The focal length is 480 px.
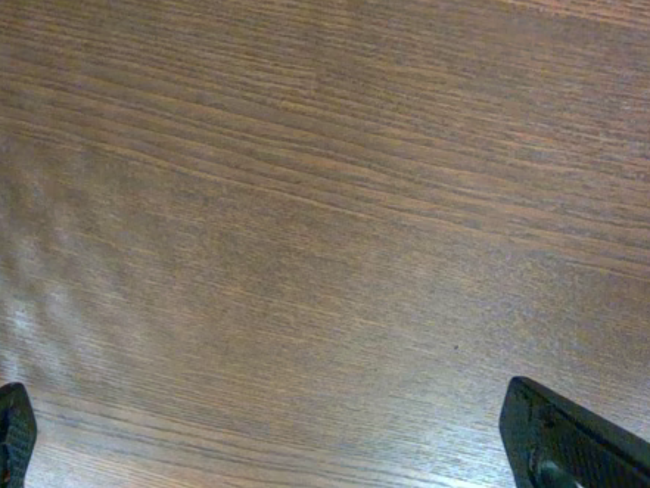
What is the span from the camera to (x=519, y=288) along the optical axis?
0.25 meters

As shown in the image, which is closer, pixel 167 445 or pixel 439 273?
pixel 439 273

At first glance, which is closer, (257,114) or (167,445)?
(257,114)

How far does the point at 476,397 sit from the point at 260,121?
18.0cm

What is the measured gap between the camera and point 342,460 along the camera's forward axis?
268 millimetres

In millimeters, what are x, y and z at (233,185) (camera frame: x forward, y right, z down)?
(240, -47, -30)

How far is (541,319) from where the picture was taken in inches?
9.84

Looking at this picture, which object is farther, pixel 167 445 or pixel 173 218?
pixel 167 445

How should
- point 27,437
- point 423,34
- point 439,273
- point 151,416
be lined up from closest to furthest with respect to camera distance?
1. point 27,437
2. point 423,34
3. point 439,273
4. point 151,416

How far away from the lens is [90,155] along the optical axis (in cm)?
23.8

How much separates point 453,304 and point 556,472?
0.553 feet

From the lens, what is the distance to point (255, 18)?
22.4cm

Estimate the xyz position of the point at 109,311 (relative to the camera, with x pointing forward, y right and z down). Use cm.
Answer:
(25.5, -12.0, 3.8)

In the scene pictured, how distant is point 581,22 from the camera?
0.22 meters

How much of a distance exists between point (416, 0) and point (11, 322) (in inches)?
10.81

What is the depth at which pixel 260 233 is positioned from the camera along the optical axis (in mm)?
244

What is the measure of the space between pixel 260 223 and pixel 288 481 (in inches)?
5.87

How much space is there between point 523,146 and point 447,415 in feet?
0.46

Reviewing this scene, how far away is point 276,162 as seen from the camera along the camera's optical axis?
237 mm

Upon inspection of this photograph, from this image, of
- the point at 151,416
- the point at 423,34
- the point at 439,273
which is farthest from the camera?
the point at 151,416

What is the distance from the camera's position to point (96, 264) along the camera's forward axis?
0.25 metres

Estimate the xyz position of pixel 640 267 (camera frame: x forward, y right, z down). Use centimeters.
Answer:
(24.4, 14.8, 1.1)

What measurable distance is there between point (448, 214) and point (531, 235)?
0.04m
